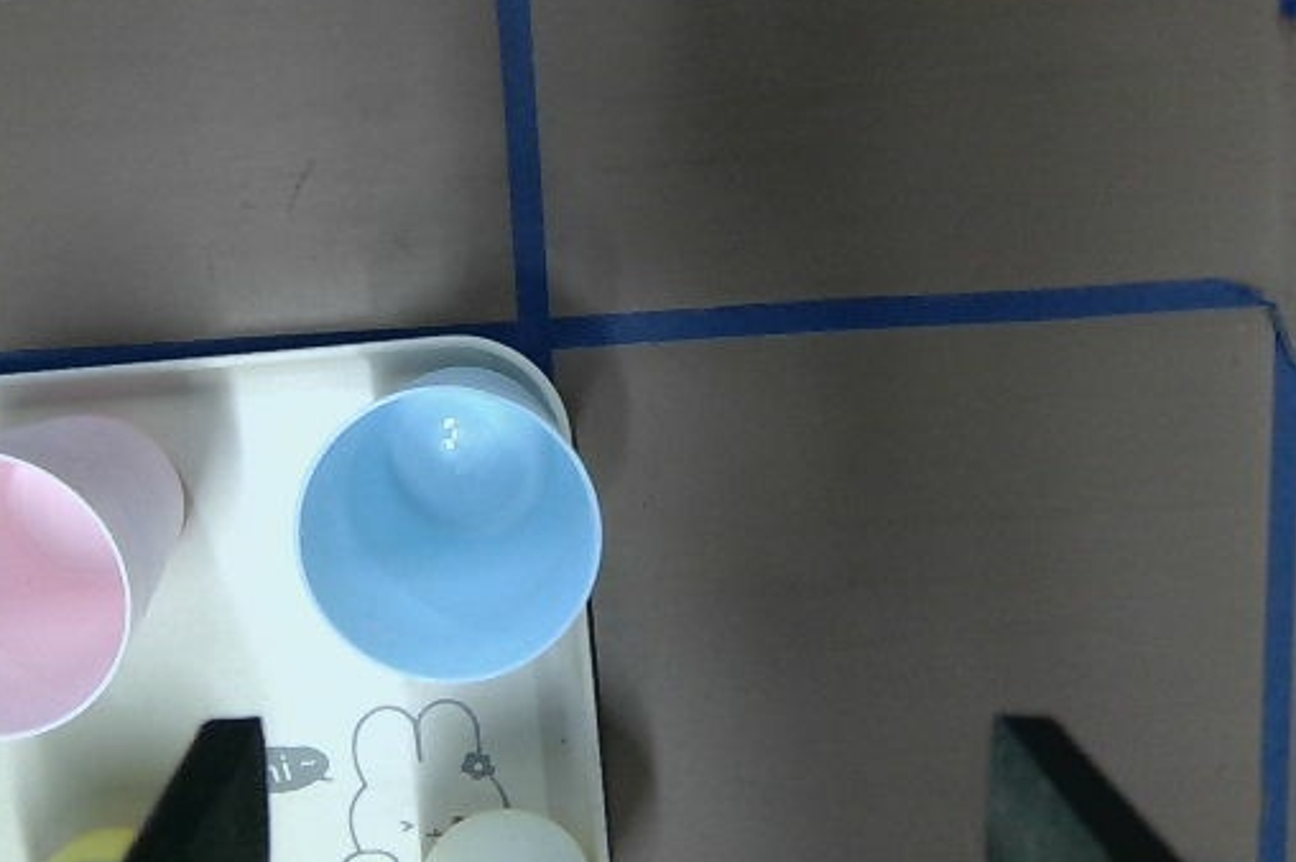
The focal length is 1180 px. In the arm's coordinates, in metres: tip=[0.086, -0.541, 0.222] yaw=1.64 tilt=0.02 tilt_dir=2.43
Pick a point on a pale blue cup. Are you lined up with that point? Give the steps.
Pale blue cup: at (447, 513)
Spot straight below the gripper: (589, 476)
Offset right in the picture ~ -0.044 m
Offset up in the picture ~ -0.026 m
Picture right, in the arm's axes = (cos(yaw), sin(yaw)) = (cos(1.64), sin(1.64)) = (-0.069, 0.998)
Picture up, in the arm's axes = (-sin(yaw), cos(yaw)) = (-0.998, -0.069)
Move = offset right * picture right + offset up * picture up = -0.044 * (-0.069, 0.998) + (-0.026) * (-0.998, -0.069) = (0.029, -0.042) m
Goal = tip + move = (0.086, -0.541) + (0.029, -0.042) = (0.115, -0.583) m
Distance to move = sqrt(0.029**2 + (-0.042)**2) = 0.051 m
Lined up (within 0.02 m)? 0.051 >= 0.02, so no
